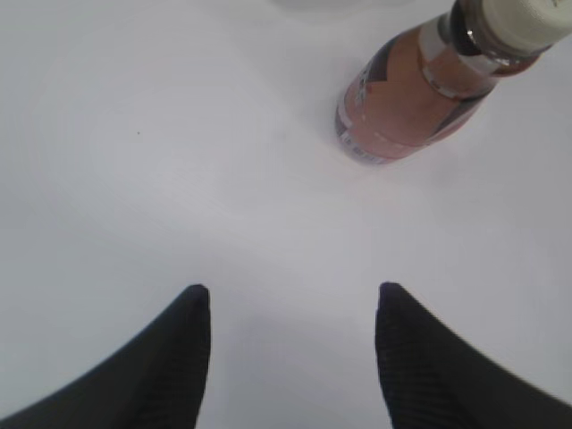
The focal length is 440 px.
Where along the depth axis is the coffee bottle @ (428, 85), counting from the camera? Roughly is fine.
roughly 7 inches
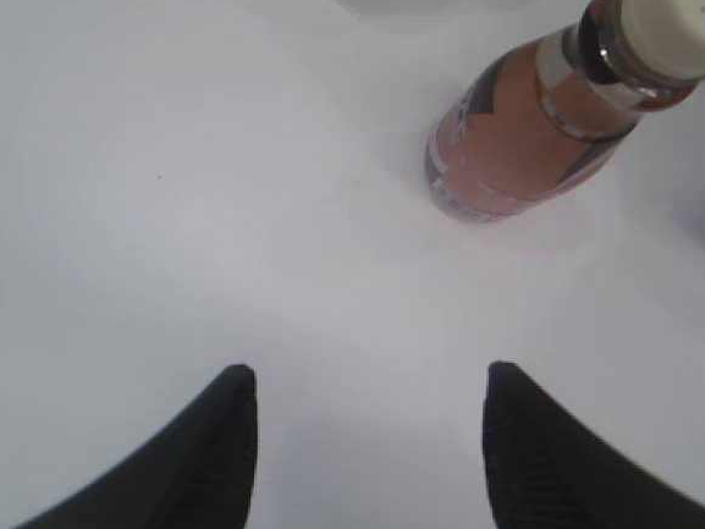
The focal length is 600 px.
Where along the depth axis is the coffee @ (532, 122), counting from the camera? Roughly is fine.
roughly 8 inches
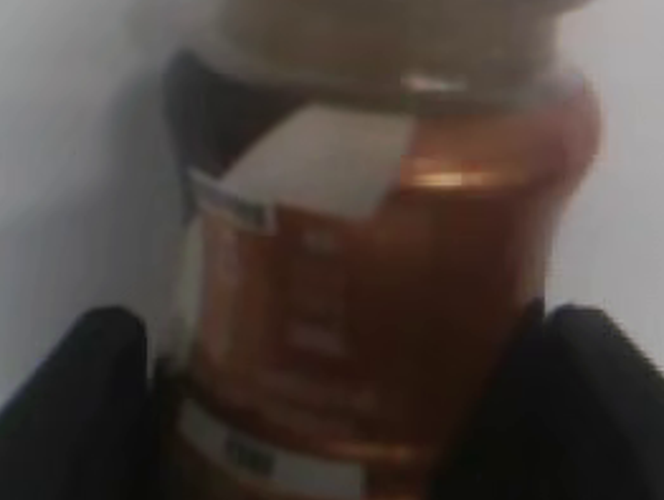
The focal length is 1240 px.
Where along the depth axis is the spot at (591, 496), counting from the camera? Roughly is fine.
roughly 4 inches
